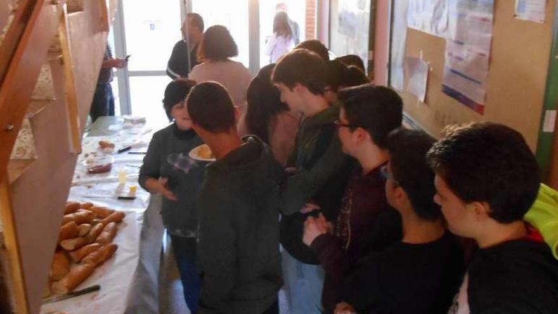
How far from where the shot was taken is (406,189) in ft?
4.12

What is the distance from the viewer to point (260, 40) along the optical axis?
620cm

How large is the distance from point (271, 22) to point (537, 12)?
191 inches

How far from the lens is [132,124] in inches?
156

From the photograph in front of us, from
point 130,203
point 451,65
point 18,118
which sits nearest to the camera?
point 18,118

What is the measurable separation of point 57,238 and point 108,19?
1.23 metres

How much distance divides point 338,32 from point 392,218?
3.68 m

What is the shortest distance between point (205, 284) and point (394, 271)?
725 mm

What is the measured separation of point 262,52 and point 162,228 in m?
3.62

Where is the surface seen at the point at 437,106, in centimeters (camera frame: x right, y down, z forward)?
(69, -22, 233)

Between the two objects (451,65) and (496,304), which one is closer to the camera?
(496,304)

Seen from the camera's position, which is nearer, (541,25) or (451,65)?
(541,25)

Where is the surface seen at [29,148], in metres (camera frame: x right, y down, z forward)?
(-0.63, -0.02, 1.36)

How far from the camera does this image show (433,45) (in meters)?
2.37

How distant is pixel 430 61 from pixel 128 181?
1.66m

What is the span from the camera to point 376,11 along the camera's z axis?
3.55 meters

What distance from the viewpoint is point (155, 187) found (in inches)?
86.1

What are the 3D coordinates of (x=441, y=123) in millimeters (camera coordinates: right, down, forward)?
(691, -143, 2283)

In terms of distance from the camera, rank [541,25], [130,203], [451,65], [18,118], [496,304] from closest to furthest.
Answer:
[496,304] → [18,118] → [541,25] → [451,65] → [130,203]

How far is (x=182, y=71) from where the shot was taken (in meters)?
4.67

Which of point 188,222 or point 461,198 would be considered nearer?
point 461,198

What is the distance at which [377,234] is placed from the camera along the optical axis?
1426mm

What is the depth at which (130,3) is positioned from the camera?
6254 mm
